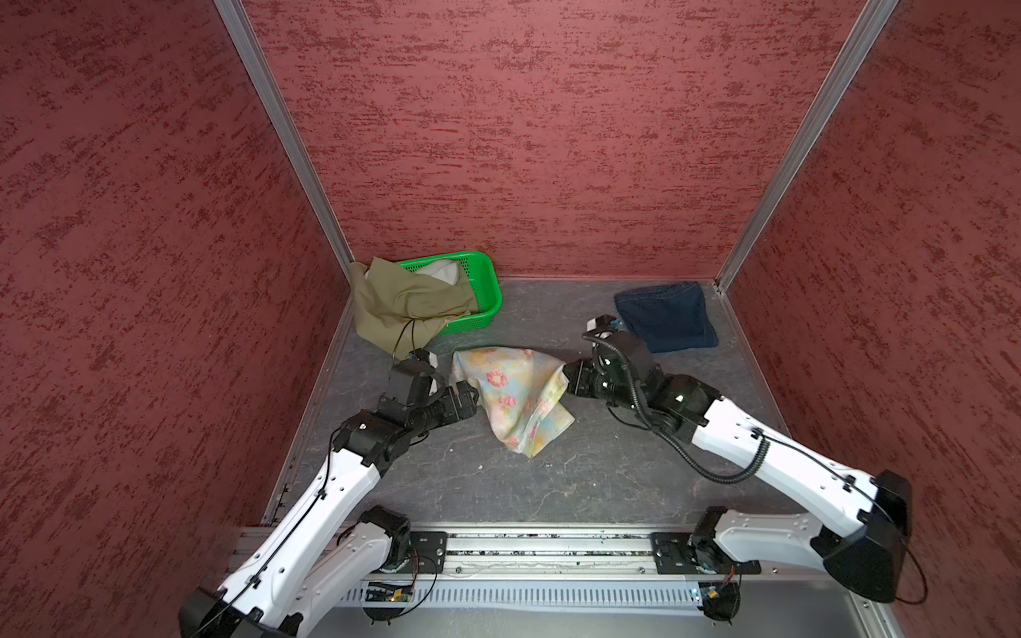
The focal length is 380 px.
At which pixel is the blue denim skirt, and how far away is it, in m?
(660, 317), 1.125 m
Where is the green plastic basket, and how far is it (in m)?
(483, 275), 1.186 m
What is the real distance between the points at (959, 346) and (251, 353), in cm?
125.6
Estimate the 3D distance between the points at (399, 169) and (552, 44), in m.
0.462
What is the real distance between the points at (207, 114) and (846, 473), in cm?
110.1
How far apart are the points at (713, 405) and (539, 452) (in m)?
0.468
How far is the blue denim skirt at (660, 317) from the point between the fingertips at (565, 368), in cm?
49.8
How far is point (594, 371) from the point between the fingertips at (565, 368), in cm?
10.9
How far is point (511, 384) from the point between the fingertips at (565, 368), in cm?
18.9
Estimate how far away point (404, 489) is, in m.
0.832
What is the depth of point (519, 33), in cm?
74.8
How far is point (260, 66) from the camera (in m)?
0.781
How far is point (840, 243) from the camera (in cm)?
82.4
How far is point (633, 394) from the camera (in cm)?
53.8
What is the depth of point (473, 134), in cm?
90.7
